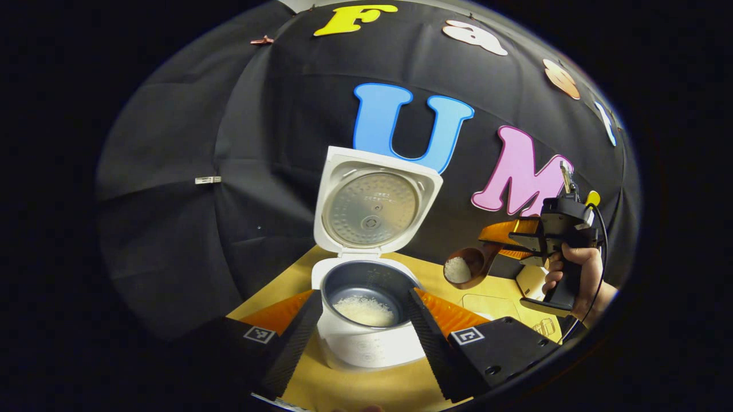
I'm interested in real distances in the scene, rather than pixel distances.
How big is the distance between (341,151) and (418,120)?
0.30 m

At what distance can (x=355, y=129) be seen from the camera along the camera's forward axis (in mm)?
494

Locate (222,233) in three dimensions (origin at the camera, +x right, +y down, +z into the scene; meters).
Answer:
(-0.554, 0.099, 0.541)

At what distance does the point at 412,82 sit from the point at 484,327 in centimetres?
58.0

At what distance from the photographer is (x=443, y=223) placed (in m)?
0.59

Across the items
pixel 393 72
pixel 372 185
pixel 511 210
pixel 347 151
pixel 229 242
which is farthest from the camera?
pixel 229 242

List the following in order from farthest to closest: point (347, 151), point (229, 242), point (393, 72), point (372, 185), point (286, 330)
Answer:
point (229, 242) → point (393, 72) → point (372, 185) → point (347, 151) → point (286, 330)

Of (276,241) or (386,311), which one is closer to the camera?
(386,311)

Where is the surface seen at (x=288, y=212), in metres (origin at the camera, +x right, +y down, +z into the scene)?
(-0.320, 0.007, 0.708)

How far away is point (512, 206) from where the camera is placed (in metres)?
0.47

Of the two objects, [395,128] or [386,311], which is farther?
[395,128]

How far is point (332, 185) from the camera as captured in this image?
311 mm

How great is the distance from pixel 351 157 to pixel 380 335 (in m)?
0.30

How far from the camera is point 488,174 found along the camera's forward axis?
454 millimetres

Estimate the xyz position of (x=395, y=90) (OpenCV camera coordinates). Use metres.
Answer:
(0.082, -0.383, 0.405)

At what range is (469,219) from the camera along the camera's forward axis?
0.55 meters

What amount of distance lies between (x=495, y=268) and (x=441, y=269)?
0.862 ft

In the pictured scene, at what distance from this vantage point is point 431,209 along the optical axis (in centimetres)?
57.0

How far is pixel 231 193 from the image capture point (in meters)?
0.55

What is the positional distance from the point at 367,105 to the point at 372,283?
560 mm

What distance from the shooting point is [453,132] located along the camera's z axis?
1.397 ft

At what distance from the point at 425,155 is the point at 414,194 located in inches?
7.54

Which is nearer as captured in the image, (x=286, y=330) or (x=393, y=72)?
(x=286, y=330)
